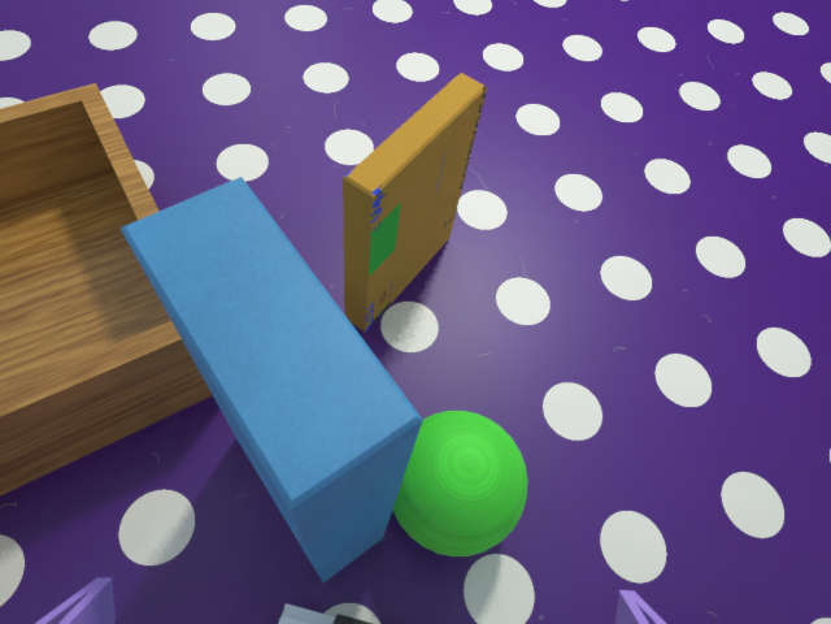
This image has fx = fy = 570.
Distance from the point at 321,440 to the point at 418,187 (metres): 0.115 meters
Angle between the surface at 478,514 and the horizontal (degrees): 37 deg
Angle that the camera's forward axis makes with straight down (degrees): 30 deg
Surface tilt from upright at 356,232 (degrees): 0 deg
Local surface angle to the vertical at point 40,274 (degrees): 90 deg
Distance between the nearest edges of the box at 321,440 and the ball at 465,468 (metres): 0.004 meters
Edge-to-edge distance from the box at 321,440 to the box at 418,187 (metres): 0.038 meters
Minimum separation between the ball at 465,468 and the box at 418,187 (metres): 0.047 meters
